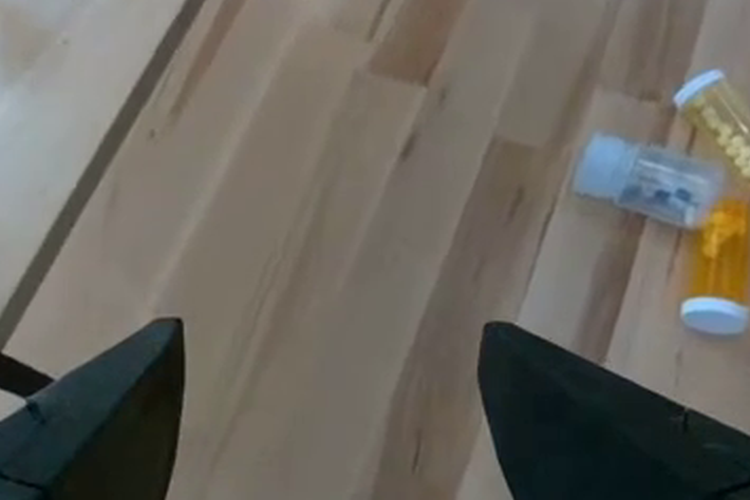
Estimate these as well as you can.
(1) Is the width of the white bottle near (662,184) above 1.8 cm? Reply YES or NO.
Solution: YES.
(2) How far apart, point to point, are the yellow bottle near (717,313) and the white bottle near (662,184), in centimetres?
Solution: About 7 cm.
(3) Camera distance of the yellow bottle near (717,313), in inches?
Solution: 12 in or so.
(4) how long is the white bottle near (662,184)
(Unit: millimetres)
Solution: Maybe 66 mm.
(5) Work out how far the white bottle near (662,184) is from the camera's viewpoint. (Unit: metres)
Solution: I'd estimate 0.34 m.
